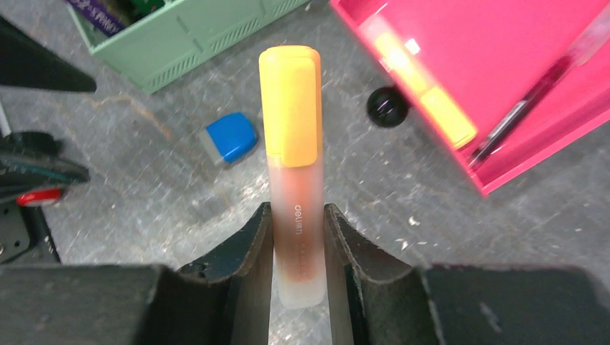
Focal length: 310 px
Operator: Does the blue eraser at [229, 138] measure more than 7 centimetres in width? Format: JSON
Robot: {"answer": false}
Operator: Quick one: the orange highlighter at [288, 62] wider than 5 centimetres? Format: JSON
Robot: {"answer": false}
Operator: Toward the blue eraser at [229, 138]: does the orange highlighter at [288, 62] go closer to the camera or farther from the camera? Format: JSON
Robot: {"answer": "farther"}
